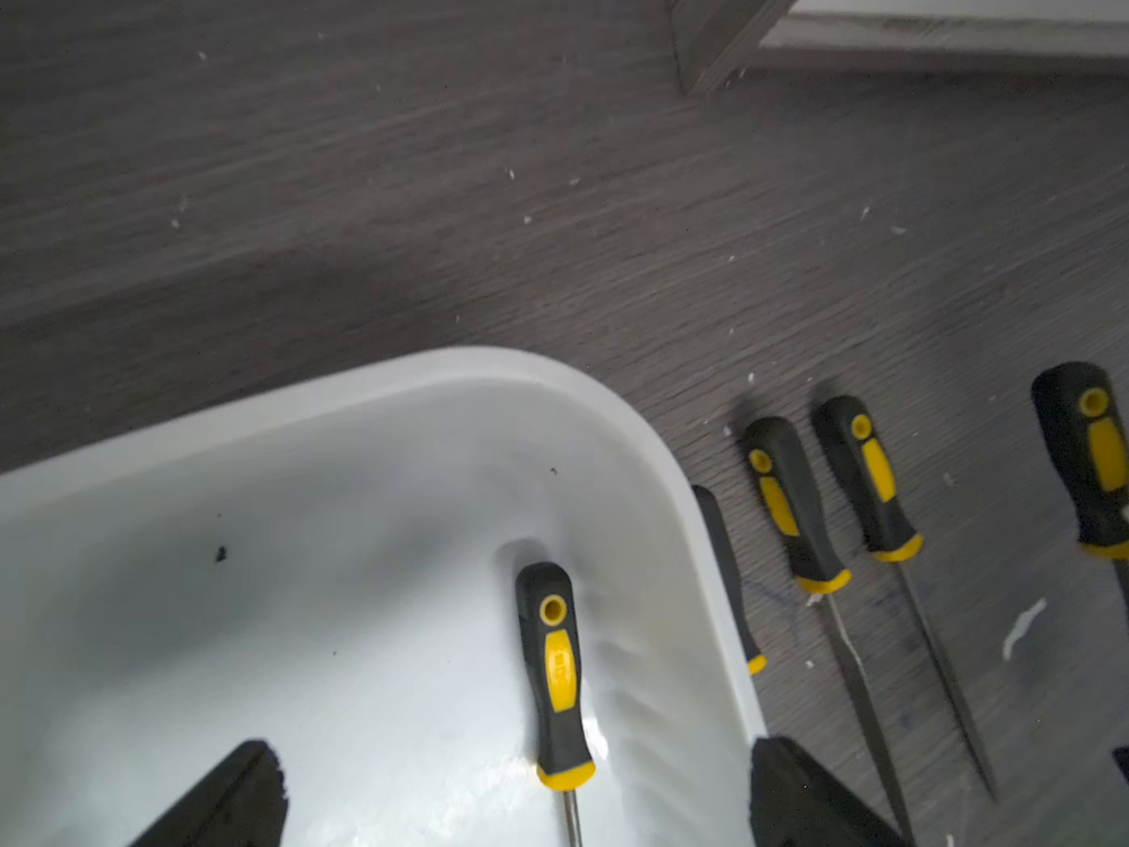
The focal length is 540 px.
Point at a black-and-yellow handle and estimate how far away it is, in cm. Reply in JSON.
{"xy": [1075, 395], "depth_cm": 13.5}
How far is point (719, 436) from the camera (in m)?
0.193
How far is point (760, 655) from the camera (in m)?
0.177
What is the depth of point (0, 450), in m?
0.132
